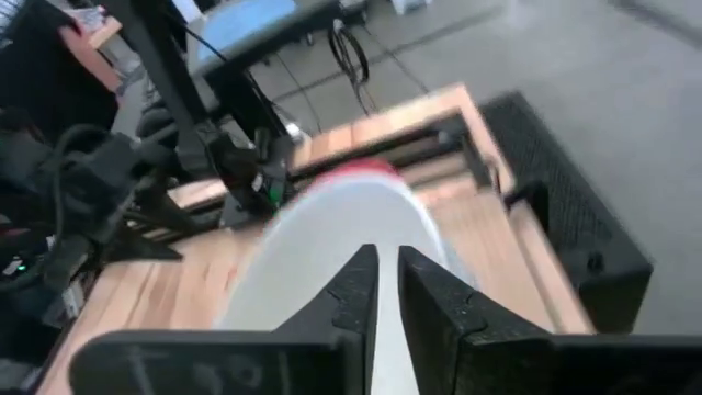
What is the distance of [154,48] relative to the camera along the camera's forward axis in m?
0.45

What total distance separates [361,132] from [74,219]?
0.48m

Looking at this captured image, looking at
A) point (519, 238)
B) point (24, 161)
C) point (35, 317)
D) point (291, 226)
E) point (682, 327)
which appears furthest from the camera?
point (682, 327)

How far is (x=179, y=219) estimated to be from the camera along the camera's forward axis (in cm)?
45.4

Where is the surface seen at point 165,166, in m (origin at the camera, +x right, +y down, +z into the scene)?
(-0.227, -0.040, 0.425)

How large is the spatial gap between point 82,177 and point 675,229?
1.57 metres

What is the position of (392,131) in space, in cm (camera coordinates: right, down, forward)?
(7.4, -12.6, 65.9)

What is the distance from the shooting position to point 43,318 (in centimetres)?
65.5

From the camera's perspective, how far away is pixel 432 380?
0.244ft

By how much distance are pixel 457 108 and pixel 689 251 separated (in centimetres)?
104.2

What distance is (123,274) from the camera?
683mm

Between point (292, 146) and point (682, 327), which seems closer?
point (292, 146)

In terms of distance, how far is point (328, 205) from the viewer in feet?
0.77

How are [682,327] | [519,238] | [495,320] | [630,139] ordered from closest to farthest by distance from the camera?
[495,320], [519,238], [682,327], [630,139]

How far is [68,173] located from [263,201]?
0.31 m

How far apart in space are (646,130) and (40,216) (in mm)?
1935

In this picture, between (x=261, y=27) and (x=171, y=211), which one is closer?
(x=171, y=211)

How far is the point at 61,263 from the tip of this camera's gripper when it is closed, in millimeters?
355

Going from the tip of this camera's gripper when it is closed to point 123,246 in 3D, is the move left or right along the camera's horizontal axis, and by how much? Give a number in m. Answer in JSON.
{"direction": "left", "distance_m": 0.255}

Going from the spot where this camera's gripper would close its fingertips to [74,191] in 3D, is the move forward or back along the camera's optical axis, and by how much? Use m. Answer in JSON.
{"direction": "forward", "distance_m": 0.233}

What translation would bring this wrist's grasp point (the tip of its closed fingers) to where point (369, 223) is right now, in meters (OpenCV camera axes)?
(-0.001, -0.004, 0.107)

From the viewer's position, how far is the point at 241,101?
0.80 metres

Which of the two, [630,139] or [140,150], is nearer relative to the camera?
[140,150]

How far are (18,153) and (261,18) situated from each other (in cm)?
60.8

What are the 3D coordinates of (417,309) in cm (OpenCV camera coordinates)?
(1.5, 2.6, 8.3)

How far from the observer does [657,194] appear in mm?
1266

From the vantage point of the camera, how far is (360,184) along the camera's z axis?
219mm
